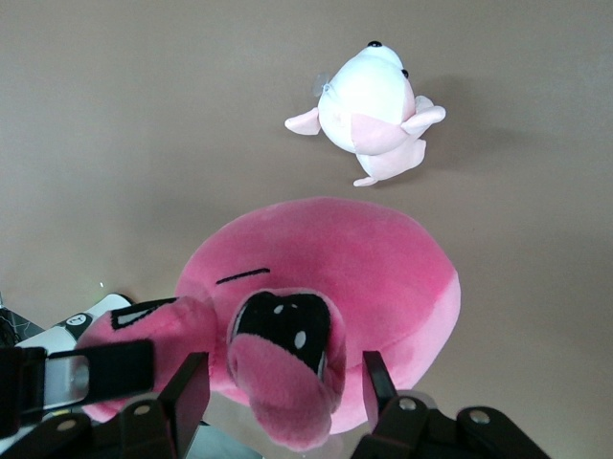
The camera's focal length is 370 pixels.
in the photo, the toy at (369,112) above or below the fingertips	above
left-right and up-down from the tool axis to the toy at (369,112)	0.073m to the right and 0.154m up
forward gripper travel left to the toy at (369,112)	0.225m
